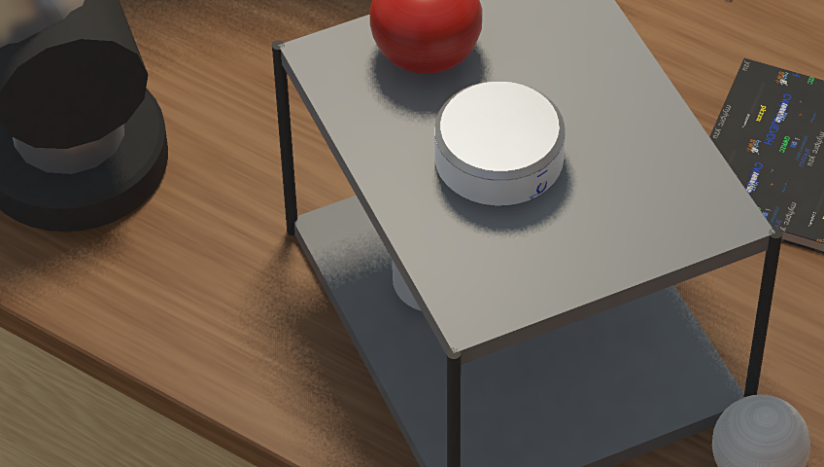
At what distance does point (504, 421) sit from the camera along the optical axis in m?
1.796

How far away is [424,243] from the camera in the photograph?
1.656m

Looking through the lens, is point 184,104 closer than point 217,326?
No

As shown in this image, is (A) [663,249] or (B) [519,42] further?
(B) [519,42]

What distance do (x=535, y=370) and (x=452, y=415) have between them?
18.8 centimetres

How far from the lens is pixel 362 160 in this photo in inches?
66.94

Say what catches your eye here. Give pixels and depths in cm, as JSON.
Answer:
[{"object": "ball", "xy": [761, 434], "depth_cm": 172.9}]

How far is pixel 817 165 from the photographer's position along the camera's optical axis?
1.942 m

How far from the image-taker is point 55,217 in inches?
75.18

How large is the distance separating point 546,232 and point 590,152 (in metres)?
0.074

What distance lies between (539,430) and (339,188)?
10.79 inches

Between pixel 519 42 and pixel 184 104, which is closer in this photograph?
pixel 519 42

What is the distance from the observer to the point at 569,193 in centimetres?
168.0

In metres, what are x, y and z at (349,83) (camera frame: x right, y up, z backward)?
(-0.042, 0.102, -1.743)

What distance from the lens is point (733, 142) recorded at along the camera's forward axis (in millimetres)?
1957

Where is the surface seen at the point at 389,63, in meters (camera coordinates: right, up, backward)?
(-0.016, 0.115, -1.754)

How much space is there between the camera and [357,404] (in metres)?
1.826

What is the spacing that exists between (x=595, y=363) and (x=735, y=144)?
236mm
